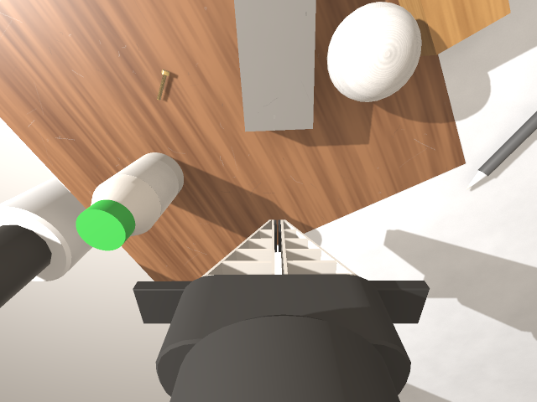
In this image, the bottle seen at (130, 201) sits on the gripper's left.
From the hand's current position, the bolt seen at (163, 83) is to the left.
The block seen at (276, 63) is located 4 inches from the end effector's fingertips.
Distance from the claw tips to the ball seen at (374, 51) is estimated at 5 inches.
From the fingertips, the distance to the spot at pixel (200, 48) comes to 6 inches.
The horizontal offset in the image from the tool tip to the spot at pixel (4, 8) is 8 inches left.
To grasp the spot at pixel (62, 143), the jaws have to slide left.
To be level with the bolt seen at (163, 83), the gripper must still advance 3 inches.
